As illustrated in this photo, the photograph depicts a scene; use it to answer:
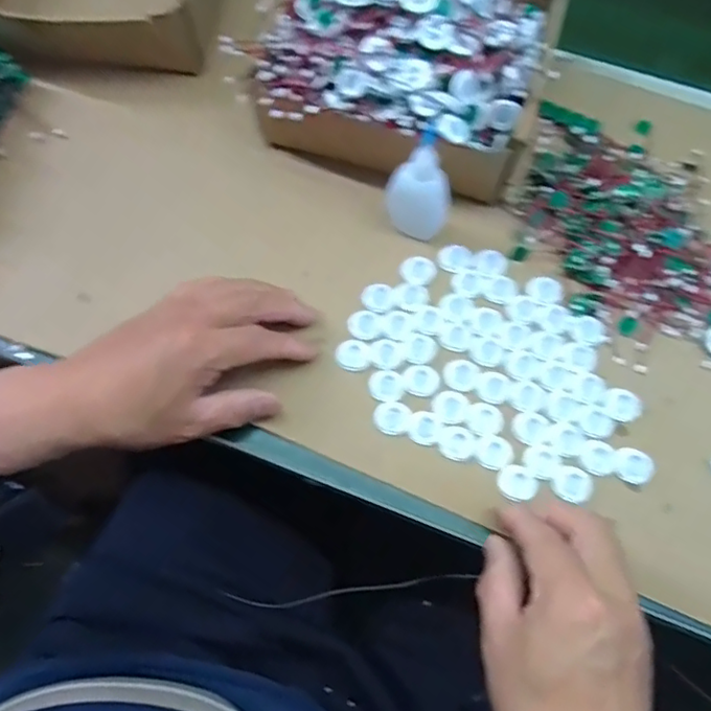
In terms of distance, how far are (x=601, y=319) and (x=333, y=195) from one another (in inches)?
13.73

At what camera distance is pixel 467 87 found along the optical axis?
42.8 centimetres

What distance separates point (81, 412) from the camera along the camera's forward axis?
344 millimetres

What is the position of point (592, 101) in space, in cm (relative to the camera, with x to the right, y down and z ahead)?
(20.4, -21.9, 51.9)

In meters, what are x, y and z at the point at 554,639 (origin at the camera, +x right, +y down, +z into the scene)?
(0.098, 0.139, 0.295)

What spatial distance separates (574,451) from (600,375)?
0.059 metres

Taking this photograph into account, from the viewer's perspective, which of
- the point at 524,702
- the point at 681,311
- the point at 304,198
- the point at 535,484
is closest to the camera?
the point at 524,702

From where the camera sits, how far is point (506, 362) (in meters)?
0.430

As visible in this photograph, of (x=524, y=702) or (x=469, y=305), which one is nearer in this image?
(x=524, y=702)

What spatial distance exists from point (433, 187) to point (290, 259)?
1.027 feet

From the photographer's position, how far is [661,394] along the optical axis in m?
0.427

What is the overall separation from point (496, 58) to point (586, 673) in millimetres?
403

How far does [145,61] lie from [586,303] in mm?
419

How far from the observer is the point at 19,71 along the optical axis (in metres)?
0.509

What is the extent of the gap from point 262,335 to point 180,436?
0.083 meters

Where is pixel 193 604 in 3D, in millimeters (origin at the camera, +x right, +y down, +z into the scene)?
(-131, 202, 487)

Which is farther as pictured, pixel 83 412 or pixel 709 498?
pixel 709 498

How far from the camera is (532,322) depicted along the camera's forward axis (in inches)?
17.40

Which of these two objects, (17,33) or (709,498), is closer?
(709,498)

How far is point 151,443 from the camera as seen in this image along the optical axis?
0.373m

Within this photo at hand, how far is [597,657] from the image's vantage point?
28.5cm

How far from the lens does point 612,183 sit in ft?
1.521

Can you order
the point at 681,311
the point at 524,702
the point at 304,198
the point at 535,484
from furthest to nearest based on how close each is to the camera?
the point at 304,198 → the point at 681,311 → the point at 535,484 → the point at 524,702
